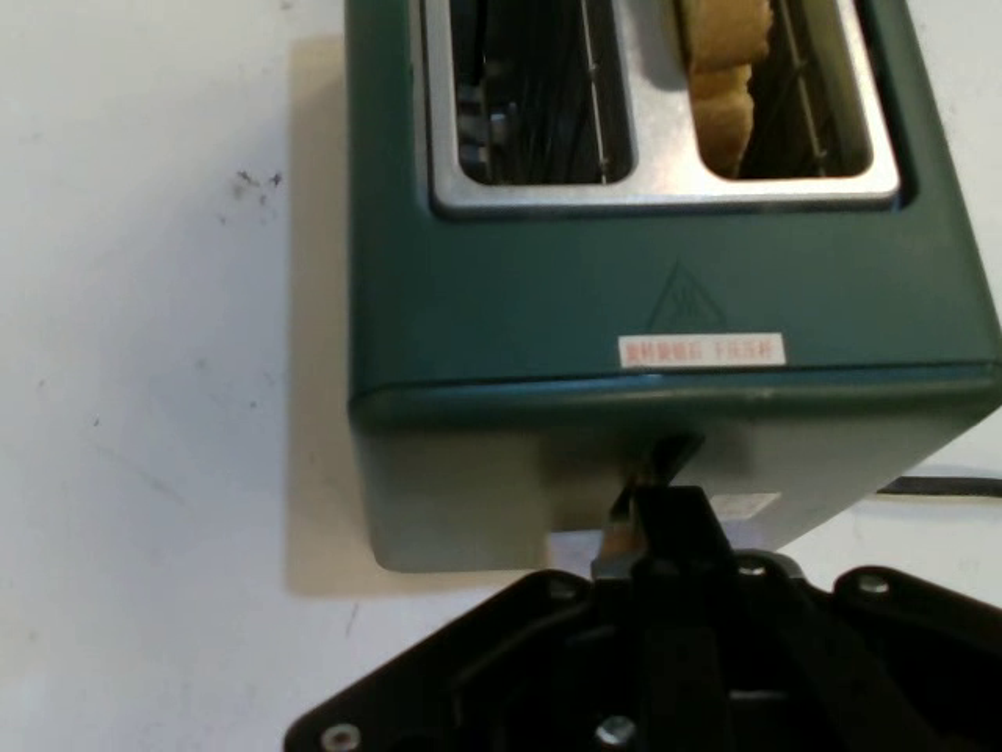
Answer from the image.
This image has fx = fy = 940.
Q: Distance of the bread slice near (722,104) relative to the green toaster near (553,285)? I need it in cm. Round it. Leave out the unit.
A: 6
